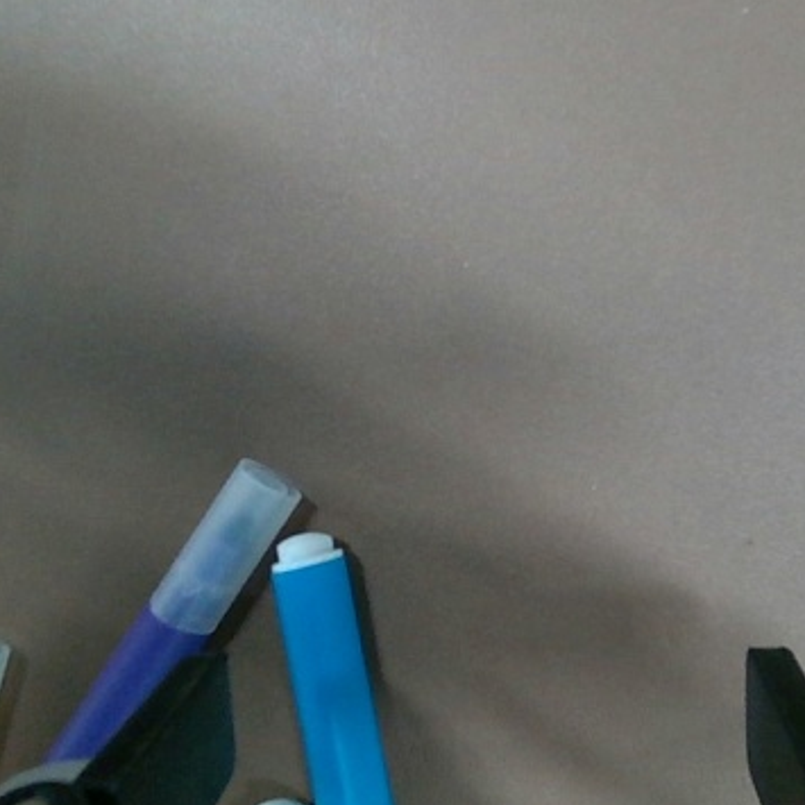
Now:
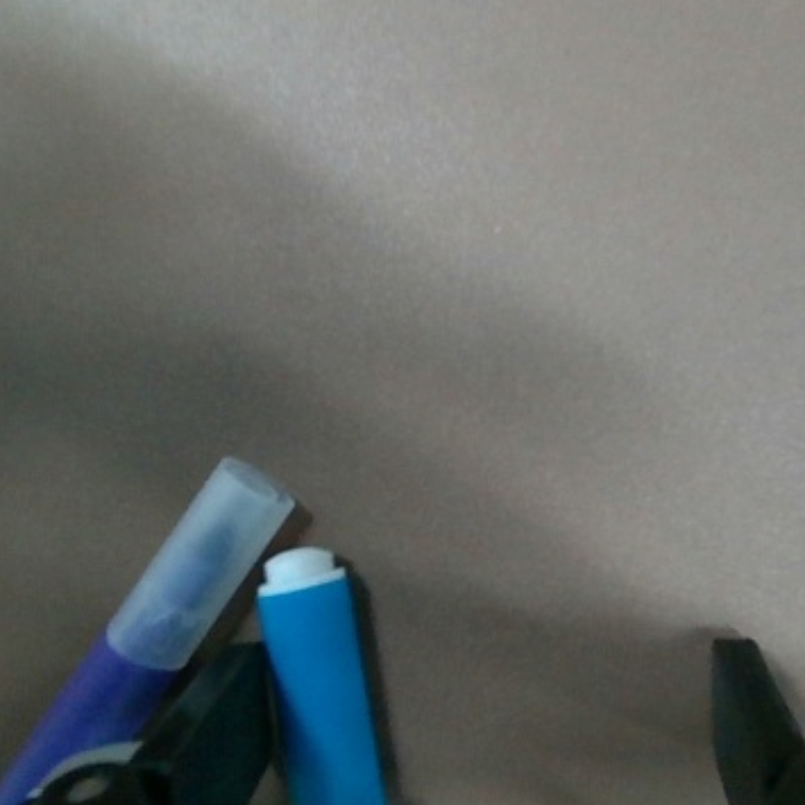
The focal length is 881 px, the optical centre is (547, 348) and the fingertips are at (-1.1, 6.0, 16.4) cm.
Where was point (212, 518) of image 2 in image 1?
[232, 509]
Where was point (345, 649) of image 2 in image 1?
[344, 614]
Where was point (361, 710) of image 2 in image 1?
[359, 662]
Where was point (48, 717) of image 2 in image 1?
[100, 679]
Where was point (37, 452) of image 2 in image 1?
[87, 453]
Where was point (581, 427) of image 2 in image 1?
[565, 419]
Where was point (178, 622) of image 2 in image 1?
[208, 594]
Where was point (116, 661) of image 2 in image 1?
[158, 627]
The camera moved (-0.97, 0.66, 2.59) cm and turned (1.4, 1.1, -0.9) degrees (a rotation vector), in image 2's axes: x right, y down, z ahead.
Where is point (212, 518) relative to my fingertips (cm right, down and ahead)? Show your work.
In image 1: (232, 509)
Lens distortion: small
With the camera's turn undone = (232, 509) rotated by (-1.4, -1.1, 0.9) degrees = (209, 527)
Parallax in y = 527 - 518 = 9 px, too small to triangulate
Depth by eye ≈ 14.9 cm
Right of the camera = (x - centre x) * depth / focal length = (212 - 547) * 14.9 / 881 = -5.7 cm
Down from the camera = (y - centre y) * depth / focal length = (518 - 348) * 14.9 / 881 = 2.9 cm
From the fingertips = (right, down, depth) - fingertips = (-5.7, 2.9, 14.9) - (-1.1, 6.0, 16.4) = (-4.6, -3.1, -1.5) cm
Between the fingers? no
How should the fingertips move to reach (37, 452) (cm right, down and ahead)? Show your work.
In image 1: (87, 453)
Lens distortion: small
With the camera's turn undone = (87, 453) rotated by (-1.4, -1.1, 0.9) degrees = (62, 469)
Parallax in x = 62 - 37 = 25 px
Pixels from centre = 62 - 547 = -485 px
Depth = (focal length * move right - pixels from centre * move ahead) / parallax = (881 * (-0.97) - (-485) * 2.59) / 25 = (-854.57 - (-1256.15)) / 25 = 401.58 / 25 = 16.1 cm
Right of the camera = (x - centre x) * depth / focal length = (37 - 547) * 16.1 / 881 = -9.3 cm
Down from the camera = (y - centre y) * depth / focal length = (452 - 348) * 16.1 / 881 = 1.9 cm
From the fingertips = (right, down, depth) - fingertips = (-9.3, 1.9, 16.1) - (-1.1, 6.0, 16.4) = (-8.2, -4.1, -0.3) cm
Between the fingers? no
